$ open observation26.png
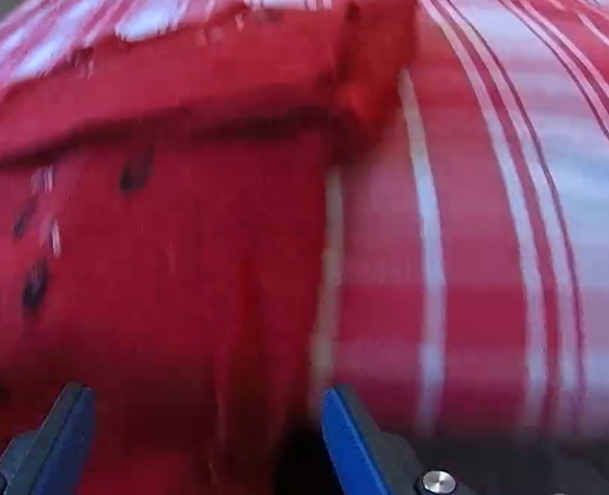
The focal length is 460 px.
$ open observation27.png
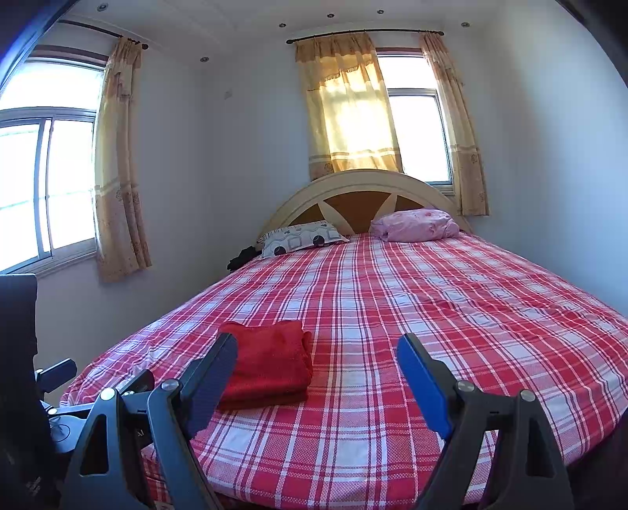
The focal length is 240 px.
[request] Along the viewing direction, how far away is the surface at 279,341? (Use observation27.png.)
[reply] The depth is 466 mm.
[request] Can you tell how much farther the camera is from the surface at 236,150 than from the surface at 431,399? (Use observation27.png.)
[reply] Roughly 1952 mm.
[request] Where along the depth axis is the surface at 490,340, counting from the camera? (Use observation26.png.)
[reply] Depth: 159 mm.
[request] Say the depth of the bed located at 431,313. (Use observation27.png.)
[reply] It's roughly 571 mm from the lens.
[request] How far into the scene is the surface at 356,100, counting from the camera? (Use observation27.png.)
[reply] Close to 1694 mm.
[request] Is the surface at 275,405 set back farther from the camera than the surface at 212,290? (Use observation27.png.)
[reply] no
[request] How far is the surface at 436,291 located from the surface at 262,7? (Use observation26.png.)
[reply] The distance is about 302 mm.
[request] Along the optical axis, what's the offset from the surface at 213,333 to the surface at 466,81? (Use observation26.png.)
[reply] The surface at 466,81 is farther by 64 mm.
